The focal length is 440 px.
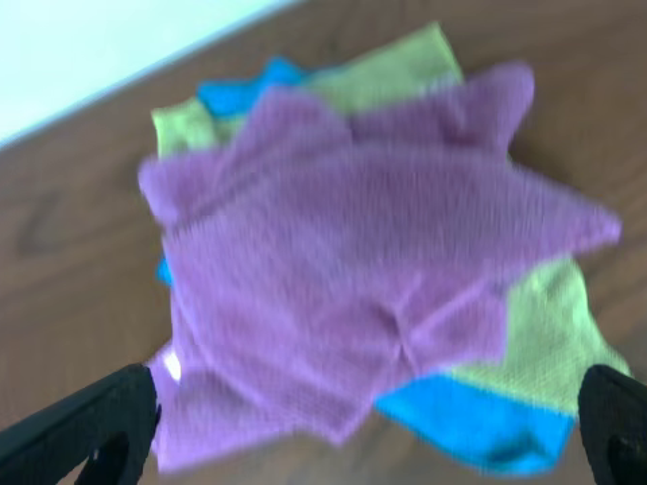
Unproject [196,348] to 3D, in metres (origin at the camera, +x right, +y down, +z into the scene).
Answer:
(-0.080, 0.067, 0.286)

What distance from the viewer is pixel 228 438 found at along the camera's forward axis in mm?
275

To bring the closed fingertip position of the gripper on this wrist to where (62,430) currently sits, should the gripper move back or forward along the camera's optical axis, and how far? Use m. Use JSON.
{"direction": "back", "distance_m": 0.020}

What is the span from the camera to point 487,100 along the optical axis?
26.3 cm

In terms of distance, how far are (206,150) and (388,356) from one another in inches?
6.90

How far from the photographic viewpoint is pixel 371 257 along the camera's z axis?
0.751ft

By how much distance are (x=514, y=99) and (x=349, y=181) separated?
0.378ft

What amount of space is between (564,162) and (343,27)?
0.201 metres

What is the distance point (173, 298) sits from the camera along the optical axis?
0.297m

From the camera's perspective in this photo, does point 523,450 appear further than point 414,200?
Yes

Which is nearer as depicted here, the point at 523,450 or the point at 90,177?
the point at 523,450

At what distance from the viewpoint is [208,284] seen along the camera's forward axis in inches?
10.49

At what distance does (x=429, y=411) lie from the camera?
0.268 meters

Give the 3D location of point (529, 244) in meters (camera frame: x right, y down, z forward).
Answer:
(0.104, 0.001, 0.212)

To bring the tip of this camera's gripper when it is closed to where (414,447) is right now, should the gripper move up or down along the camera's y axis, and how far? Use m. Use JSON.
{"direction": "down", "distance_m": 0.095}

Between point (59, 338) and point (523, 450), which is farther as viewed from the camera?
point (59, 338)

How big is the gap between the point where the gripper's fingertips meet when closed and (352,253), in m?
0.140

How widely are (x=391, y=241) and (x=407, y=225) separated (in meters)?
0.012

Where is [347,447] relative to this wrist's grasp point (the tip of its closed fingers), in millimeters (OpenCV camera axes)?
(7, 96, 183)

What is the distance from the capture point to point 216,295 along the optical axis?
10.66 inches

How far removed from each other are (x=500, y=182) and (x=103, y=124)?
1.015ft

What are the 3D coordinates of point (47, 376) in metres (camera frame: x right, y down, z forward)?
(-0.192, 0.094, 0.322)

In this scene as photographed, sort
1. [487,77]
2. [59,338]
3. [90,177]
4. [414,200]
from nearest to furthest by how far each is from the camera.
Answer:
[414,200] < [487,77] < [59,338] < [90,177]

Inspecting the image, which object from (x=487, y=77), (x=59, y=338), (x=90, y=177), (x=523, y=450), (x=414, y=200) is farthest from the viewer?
(x=90, y=177)

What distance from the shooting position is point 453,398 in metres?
0.267

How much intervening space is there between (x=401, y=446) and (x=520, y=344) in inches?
3.89

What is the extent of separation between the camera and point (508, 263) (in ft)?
0.703
